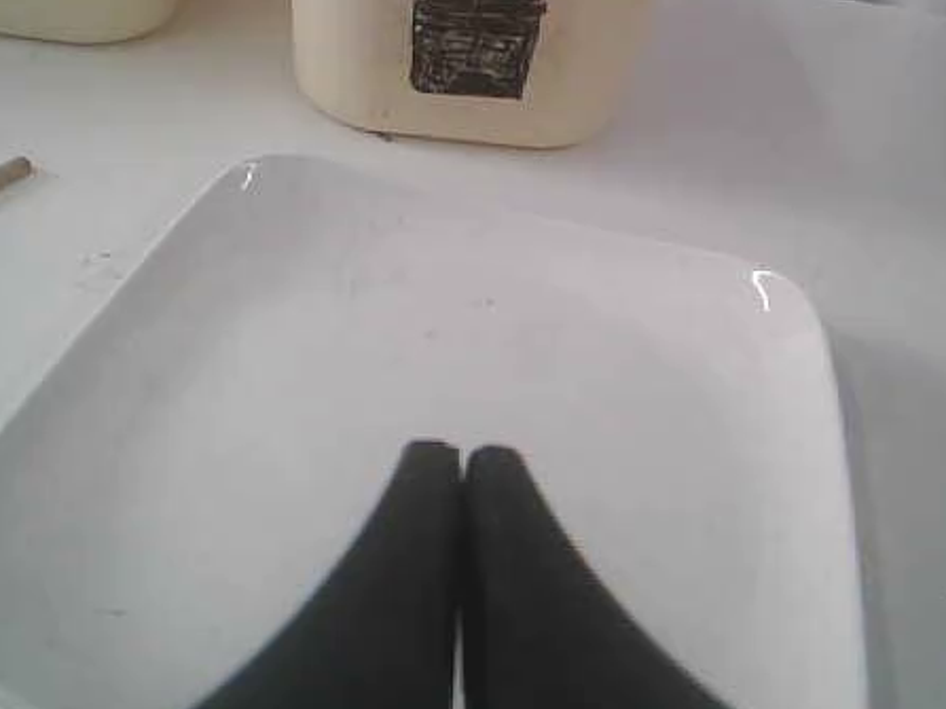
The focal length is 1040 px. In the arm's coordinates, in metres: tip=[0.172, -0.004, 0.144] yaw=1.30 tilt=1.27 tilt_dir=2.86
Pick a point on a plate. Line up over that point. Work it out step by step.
Plate: at (426, 346)
Spot straight below the gripper: below the picture
Offset right in the picture ≈ -0.003 m
Offset up in the picture ≈ 0.196 m
Picture right, in the arm's axes = (cos(yaw), sin(yaw)) = (cos(1.30), sin(1.30)) = (0.267, 0.964)
Picture up, in the arm's axes = (-sin(yaw), cos(yaw)) = (-0.964, 0.267)
Move = offset right · picture right + offset up · picture up = -0.003 · (0.267, 0.964) + 0.196 · (-0.964, 0.267) = (-0.190, 0.049) m
New position = tip + move = (0.172, -0.004) + (-0.190, 0.049) = (-0.018, 0.045) m
Length of the move = √((-0.190)² + 0.049²) = 0.196 m
Lined up before moving (within 0.02 m)? 0.196 ≥ 0.02, so no
